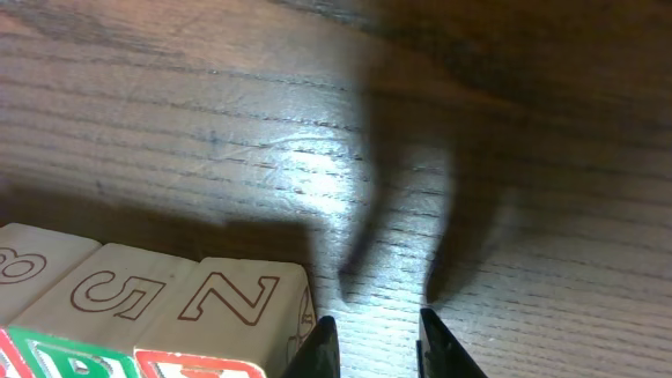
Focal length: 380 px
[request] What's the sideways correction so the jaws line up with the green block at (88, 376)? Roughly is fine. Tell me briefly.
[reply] Should be 7cm to the left.
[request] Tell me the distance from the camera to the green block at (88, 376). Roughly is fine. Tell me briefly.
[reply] That's 9cm.
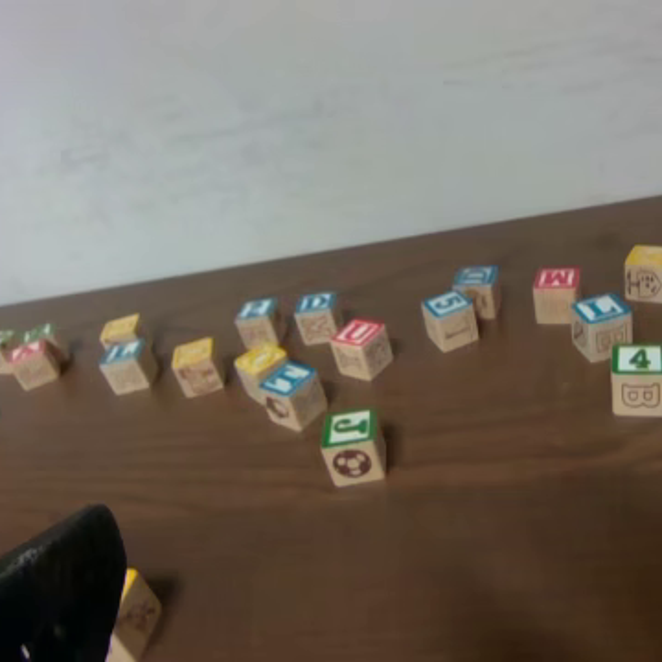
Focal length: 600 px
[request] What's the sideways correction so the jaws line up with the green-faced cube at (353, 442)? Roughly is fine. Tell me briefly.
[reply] Should be 3cm to the left.
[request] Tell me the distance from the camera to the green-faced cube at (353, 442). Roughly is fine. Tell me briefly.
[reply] That's 33cm.
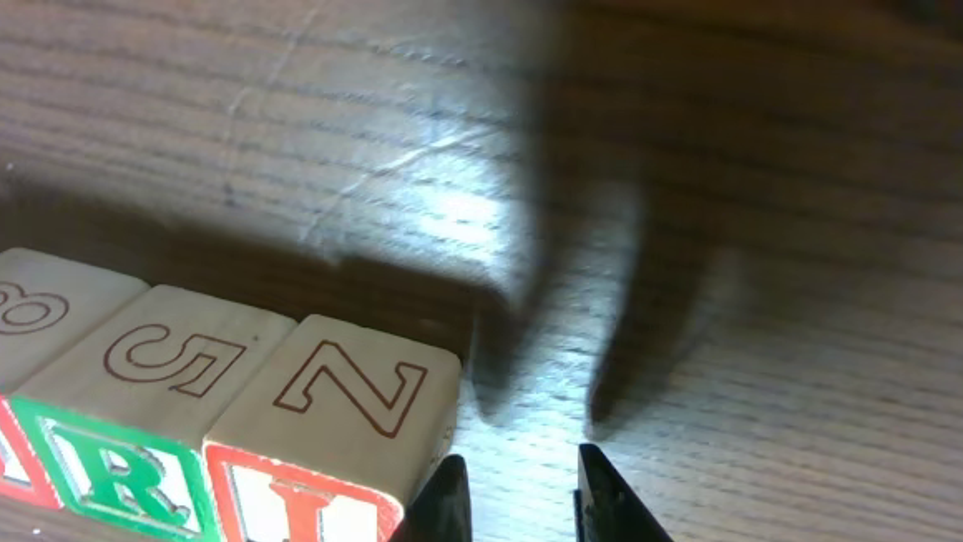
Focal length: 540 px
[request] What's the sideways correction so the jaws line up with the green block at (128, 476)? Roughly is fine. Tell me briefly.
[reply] Should be 6cm to the left.
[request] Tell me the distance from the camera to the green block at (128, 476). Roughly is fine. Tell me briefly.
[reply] That's 8cm.
